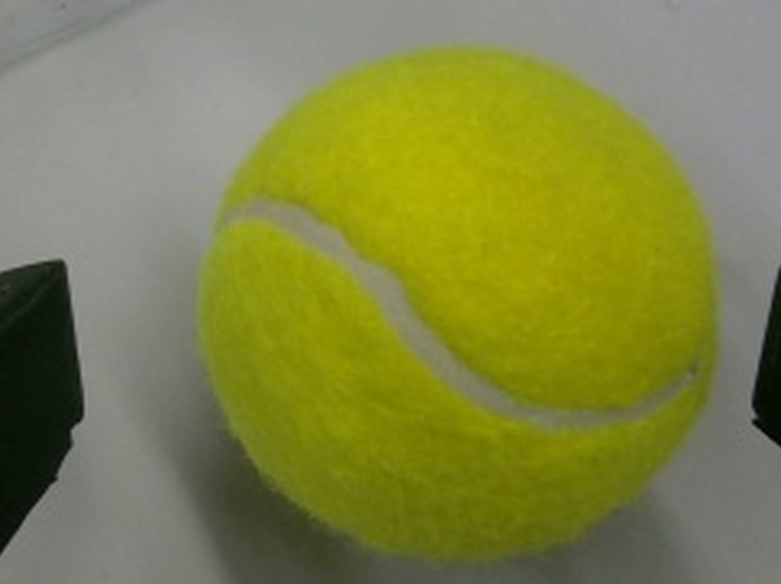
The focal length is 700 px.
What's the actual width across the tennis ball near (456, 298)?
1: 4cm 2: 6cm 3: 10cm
2
